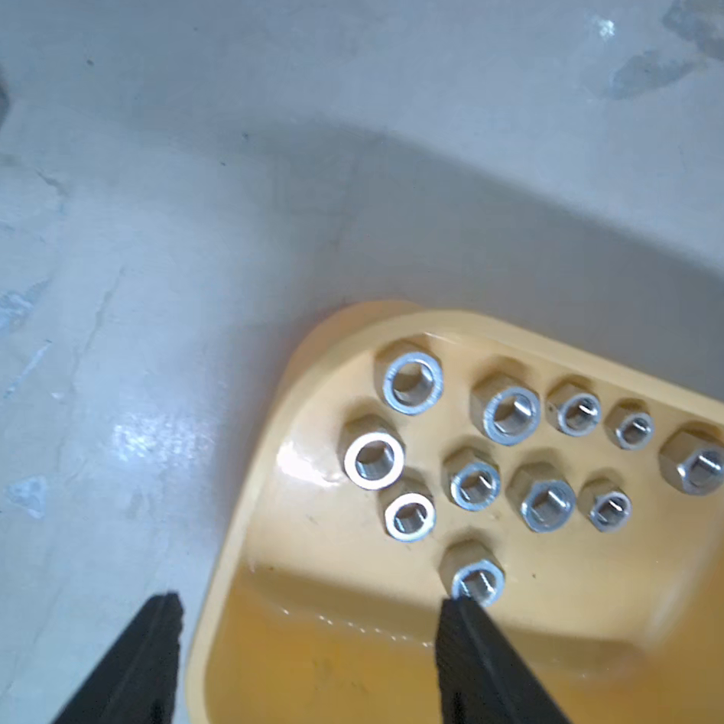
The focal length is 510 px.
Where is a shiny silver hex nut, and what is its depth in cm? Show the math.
Location: (693, 456)
Opposite edges: (679, 489), (709, 436)
Size in pixels = √((709 - 679)² + (489 - 436)²) = 61 px
Real size ≈ 2.5 cm
Distance from the camera = focal length × real size / size in pixels = 510 × 2.5 / 61 = 20.9 cm
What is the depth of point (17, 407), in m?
0.19
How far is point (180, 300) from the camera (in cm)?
18.8
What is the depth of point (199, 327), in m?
0.19
